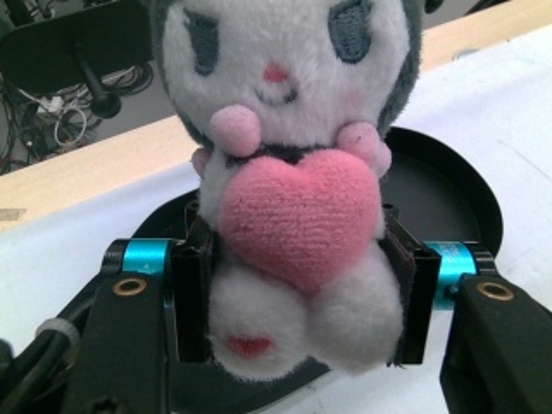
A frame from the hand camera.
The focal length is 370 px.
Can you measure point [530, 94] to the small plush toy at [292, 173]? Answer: ~17.9 in
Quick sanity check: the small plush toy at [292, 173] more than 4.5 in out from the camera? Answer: no
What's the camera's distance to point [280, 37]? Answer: ~2.3 in
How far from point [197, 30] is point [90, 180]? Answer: ~13.0 in
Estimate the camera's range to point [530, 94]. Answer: ~16.1 in
